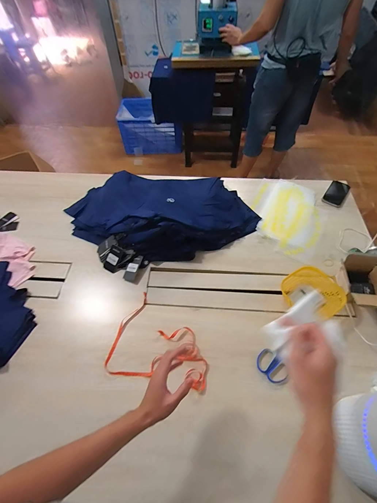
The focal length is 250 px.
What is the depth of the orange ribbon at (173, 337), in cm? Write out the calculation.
Edge pixels: (110, 346), (208, 367)
Physical size: about 31.2 cm
Apparent size = sqrt((208 - 110)^2 + (367 - 346)^2) = 100 px
Distance from the camera = focal length * physical size / apparent size = 250 * 31.2 / 100 = 78.0 cm
